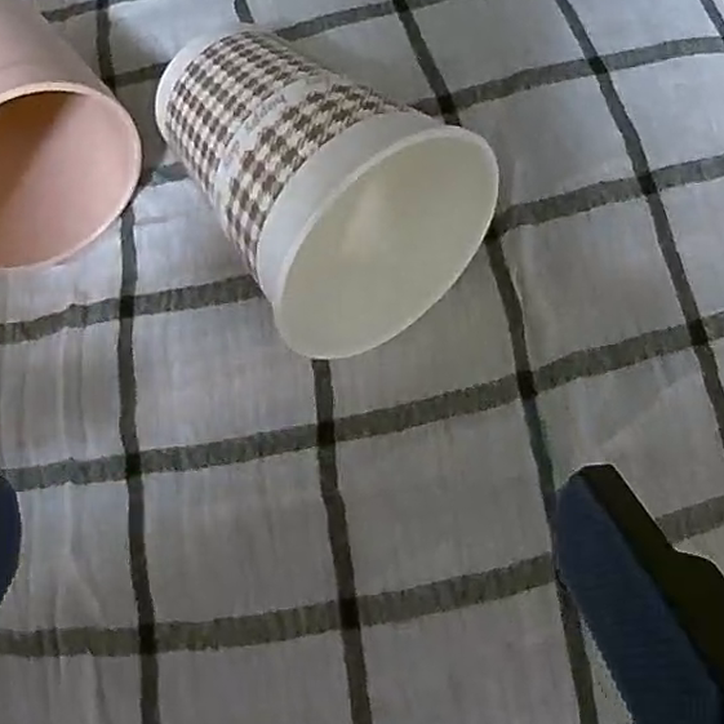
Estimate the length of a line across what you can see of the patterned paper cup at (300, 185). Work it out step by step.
True size ≈ 6.0 cm
Edges: (226, 229), (423, 113)
Size in pixels = √((423 − 226)² + (229 − 113)²) = 229 px
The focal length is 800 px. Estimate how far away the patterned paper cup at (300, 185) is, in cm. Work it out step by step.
Depth = focal length × true size ÷ size in pixels = 800 × 6.0 ÷ 229 = 21.0 cm
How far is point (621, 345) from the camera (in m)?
0.222
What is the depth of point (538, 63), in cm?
27.7
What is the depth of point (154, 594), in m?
0.213
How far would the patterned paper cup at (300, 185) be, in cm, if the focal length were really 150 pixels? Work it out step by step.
Depth = focal length × true size ÷ size in pixels = 150 × 6.0 ÷ 229 = 3.9 cm
